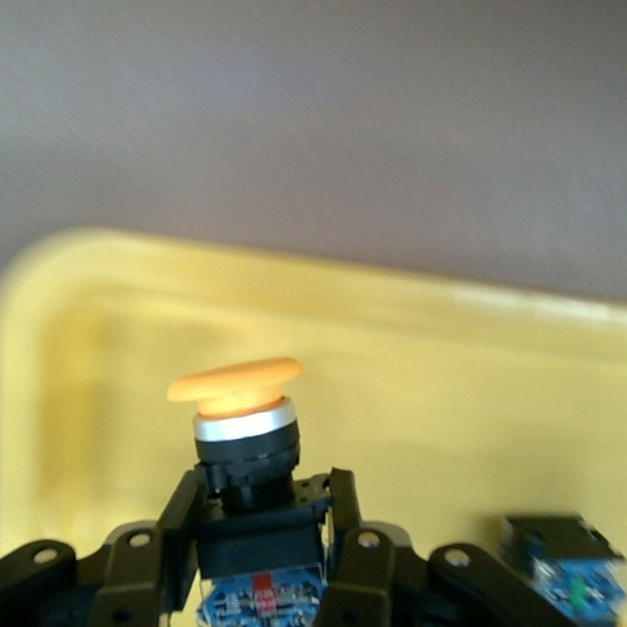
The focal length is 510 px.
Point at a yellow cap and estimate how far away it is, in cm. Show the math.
Position in the image: (241, 388)
Endpoints: (231, 366), (242, 415)
Size in the image = √((242 - 231)² + (415 - 366)²) = 50 px
True size ≈ 1.4 cm
Depth = focal length × true size / size in the image = 510 × 1.4 / 50 = 14.3 cm
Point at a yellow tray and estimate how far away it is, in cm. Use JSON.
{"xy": [473, 404], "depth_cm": 19.8}
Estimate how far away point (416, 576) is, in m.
0.110
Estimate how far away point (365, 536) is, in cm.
11.7
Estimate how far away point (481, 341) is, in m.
0.192
